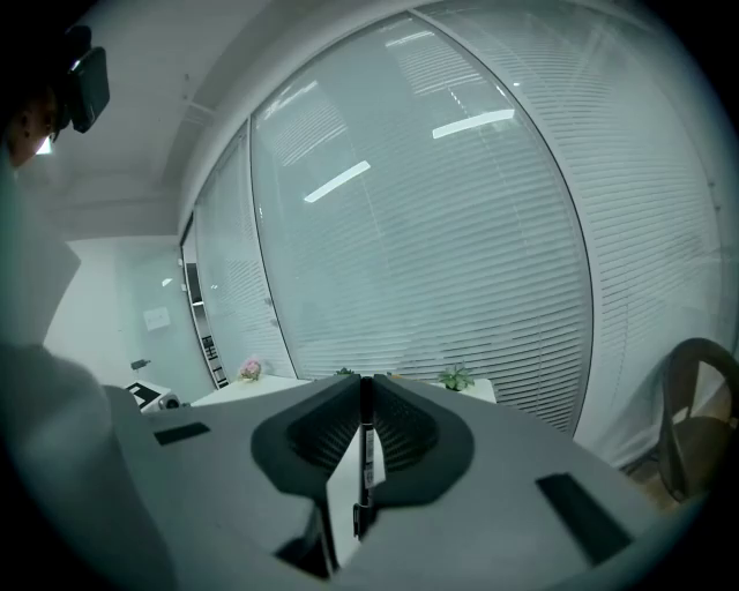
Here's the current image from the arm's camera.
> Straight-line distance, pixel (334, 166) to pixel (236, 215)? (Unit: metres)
Around 0.709 m.
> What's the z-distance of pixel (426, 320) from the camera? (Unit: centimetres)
Close to 47.4 cm.
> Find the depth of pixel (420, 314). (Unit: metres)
Somewhere near 0.479 m.
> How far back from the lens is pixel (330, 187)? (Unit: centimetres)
It's 53.2 cm away.
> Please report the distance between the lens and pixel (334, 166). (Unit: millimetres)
The depth is 515 mm.
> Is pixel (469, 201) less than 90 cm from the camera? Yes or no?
Yes
